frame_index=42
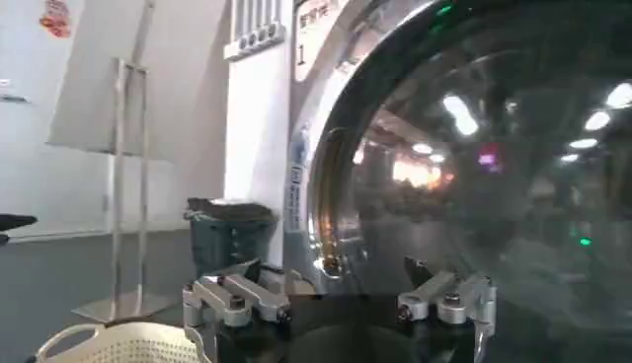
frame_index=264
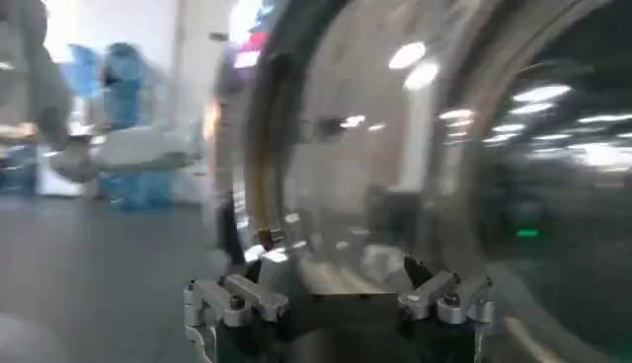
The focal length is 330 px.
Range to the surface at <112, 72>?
120cm.
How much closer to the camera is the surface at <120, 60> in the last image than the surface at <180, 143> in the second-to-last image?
28cm.
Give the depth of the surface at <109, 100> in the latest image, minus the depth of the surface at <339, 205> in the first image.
73cm.
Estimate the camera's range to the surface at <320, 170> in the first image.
46cm.
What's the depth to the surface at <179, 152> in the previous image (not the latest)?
148cm.
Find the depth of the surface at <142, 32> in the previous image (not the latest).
125cm.
